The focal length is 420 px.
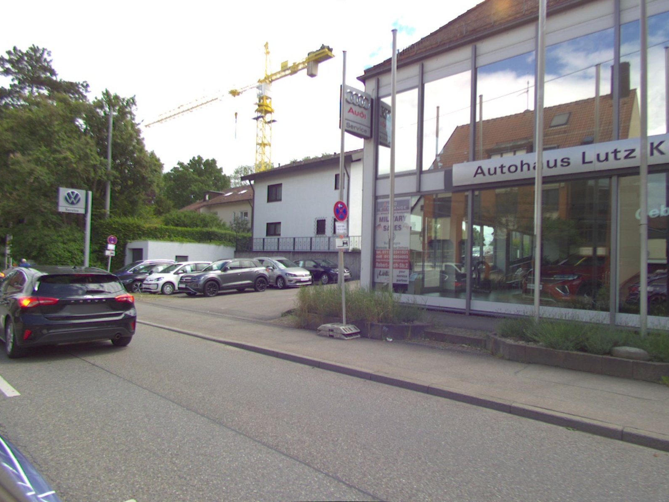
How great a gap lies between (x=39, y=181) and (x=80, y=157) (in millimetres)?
4047

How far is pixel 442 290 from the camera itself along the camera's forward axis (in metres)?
15.6

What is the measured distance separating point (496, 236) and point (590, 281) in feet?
38.2

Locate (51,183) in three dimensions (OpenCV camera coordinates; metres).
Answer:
(-17.16, -3.98, 25.69)

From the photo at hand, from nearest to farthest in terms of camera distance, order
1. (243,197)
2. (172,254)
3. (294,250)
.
(172,254) < (294,250) < (243,197)

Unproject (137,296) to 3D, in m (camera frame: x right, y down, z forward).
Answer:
(-3.47, 0.79, 7.44)

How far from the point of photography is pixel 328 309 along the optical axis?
9.05m

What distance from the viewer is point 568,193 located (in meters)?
11.9

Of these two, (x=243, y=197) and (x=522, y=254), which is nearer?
(x=522, y=254)

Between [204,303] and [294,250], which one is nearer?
[204,303]

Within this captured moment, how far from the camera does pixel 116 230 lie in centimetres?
2889

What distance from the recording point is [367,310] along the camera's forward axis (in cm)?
832

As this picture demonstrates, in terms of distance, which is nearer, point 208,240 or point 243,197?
point 208,240

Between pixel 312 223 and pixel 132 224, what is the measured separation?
501 inches

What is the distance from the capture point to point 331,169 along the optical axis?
2775 cm

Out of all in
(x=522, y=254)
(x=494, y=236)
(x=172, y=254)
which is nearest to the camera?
(x=494, y=236)

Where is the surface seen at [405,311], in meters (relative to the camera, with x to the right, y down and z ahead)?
(1.43, 1.17, 8.31)

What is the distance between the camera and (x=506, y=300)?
30.1ft

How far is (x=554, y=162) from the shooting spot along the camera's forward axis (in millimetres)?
8372

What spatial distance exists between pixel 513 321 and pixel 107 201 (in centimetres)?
2874

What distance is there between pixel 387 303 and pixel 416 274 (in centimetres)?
302

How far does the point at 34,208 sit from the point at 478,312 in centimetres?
2762

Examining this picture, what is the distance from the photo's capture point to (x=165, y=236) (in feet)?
102
